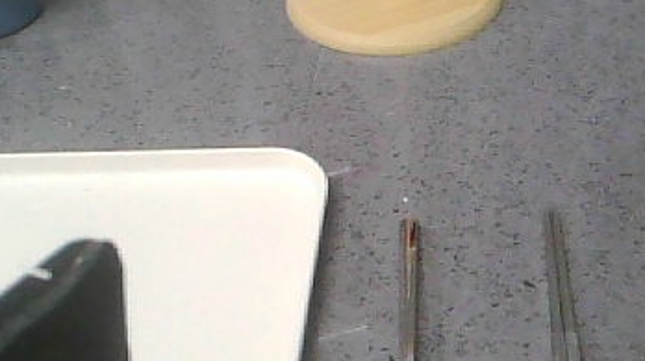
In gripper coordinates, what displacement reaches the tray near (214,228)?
left 0.099 metres / down 0.170 metres / forward 0.292 metres

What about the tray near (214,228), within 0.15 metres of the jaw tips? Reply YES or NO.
NO

